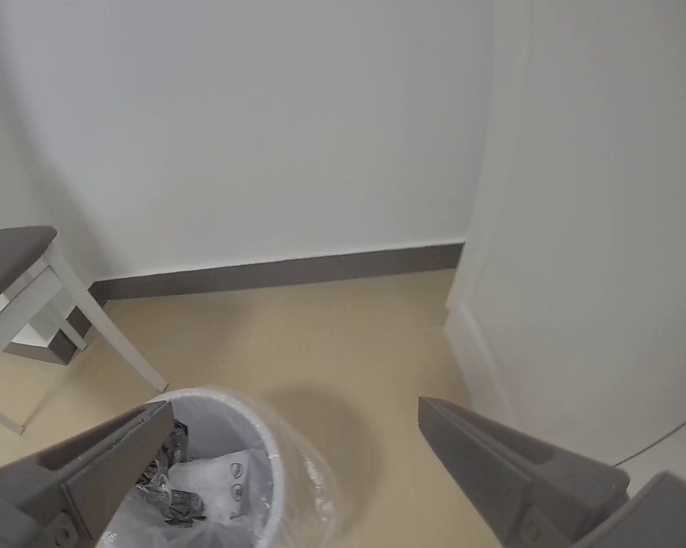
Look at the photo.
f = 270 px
Question: Distance from camera to pixel x=245, y=310: does it exceed 30cm?
Answer: Yes.

Question: quick q: pixel x=482, y=364 under 23cm from the cam?
Answer: No.

Question: depth of pixel x=219, y=149
I need it in centimetres. Answer in a sentence.
Answer: Pixel x=219, y=149 sits 50.2cm from the camera.

Question: am i right that pixel x=106, y=93 is further from camera than pixel x=192, y=258
Answer: No.

Question: Using depth, how far is pixel x=245, y=310 from pixel x=423, y=454, in centimetres? Answer in a sentence.
Answer: Pixel x=245, y=310 and pixel x=423, y=454 sit about 55.1cm from each other.

